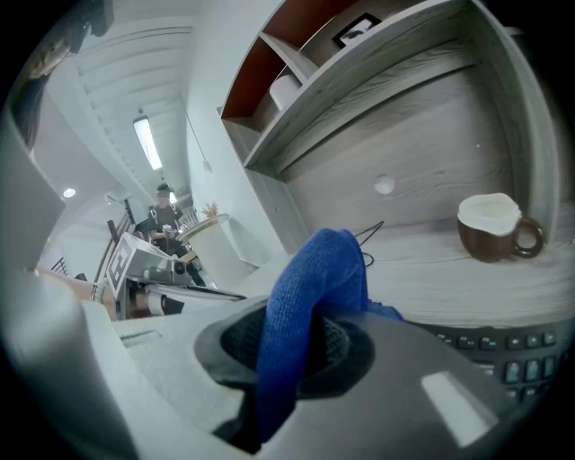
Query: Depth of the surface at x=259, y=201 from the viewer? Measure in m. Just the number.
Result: 0.434
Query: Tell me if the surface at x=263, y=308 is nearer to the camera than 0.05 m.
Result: no
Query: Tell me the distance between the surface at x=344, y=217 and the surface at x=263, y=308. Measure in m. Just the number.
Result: 0.384
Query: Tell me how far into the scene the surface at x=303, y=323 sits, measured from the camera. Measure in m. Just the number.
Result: 0.069
